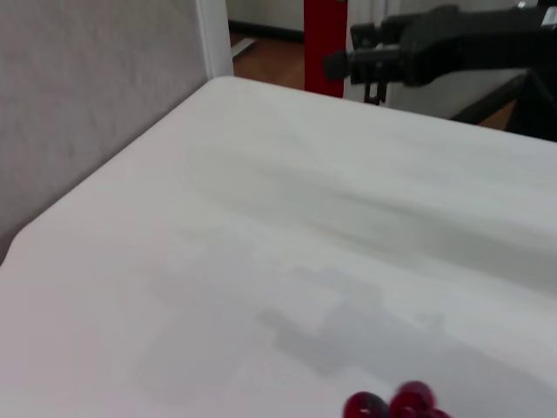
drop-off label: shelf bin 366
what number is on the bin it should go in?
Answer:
bin 366
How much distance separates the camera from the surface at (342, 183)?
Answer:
24 in
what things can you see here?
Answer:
white table, dark red round things, black arm-like object, red upright thing, grey wall
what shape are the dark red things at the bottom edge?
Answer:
they look round, like little balls.
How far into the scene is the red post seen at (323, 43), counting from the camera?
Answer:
67 in
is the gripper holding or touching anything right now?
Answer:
it doesn't look like it's holding or touching anything.
